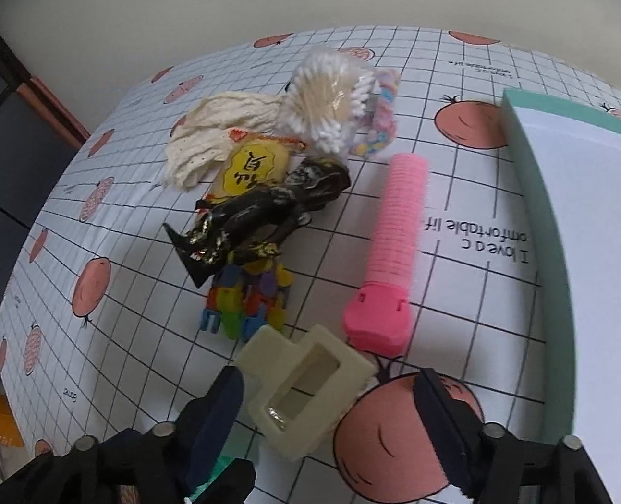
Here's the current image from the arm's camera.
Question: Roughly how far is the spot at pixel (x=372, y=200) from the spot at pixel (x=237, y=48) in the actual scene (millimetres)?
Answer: 433 mm

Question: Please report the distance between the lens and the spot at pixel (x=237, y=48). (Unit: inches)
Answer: 16.2 in

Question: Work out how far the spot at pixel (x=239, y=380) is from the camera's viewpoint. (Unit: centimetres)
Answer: 9.6 cm

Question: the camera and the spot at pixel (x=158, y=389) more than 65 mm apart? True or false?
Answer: true

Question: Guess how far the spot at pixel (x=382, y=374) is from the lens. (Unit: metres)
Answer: 0.126 m

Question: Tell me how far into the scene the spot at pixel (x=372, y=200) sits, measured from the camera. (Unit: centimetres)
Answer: 17.4 cm

